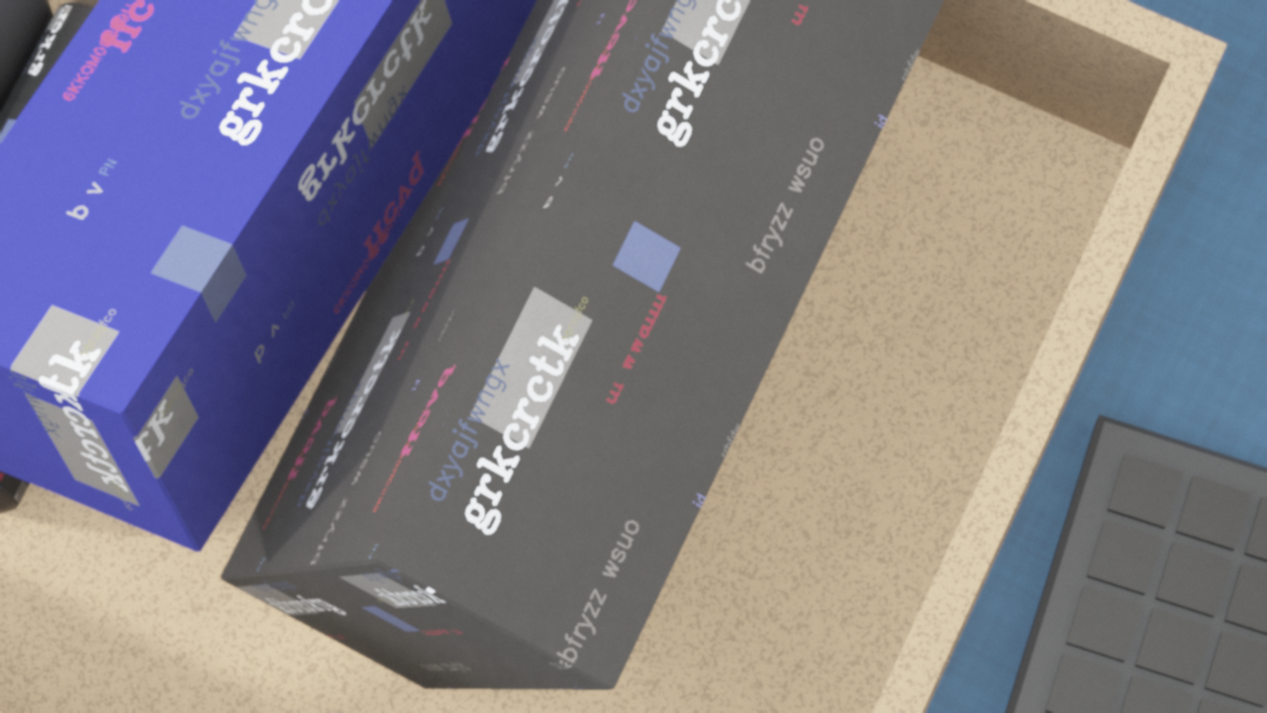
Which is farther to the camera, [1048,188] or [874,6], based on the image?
[1048,188]

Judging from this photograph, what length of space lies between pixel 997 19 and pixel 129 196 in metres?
0.240

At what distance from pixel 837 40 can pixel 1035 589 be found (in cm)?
18.9

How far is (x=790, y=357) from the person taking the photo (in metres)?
1.003

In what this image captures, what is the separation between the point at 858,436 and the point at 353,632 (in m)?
0.152

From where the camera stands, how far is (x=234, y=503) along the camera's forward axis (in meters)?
0.994

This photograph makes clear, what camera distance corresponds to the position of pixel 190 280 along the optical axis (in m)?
0.871

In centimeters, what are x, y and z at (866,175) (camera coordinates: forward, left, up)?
(101.7, -6.4, 5.0)

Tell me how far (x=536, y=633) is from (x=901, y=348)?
20.2cm

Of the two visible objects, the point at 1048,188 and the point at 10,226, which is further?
the point at 1048,188

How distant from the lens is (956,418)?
0.998 metres

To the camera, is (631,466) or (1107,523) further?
(1107,523)

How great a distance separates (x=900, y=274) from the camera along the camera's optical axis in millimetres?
1009

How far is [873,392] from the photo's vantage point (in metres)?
1.000

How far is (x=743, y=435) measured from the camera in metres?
0.998

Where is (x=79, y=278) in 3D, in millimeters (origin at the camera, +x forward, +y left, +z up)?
(876, 132, 19)

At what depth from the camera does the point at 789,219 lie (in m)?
0.867

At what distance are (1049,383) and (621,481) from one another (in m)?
0.135

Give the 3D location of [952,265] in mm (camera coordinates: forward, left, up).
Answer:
(1010, -88, 25)

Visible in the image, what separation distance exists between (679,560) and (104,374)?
0.194 meters

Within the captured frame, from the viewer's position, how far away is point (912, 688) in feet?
2.972
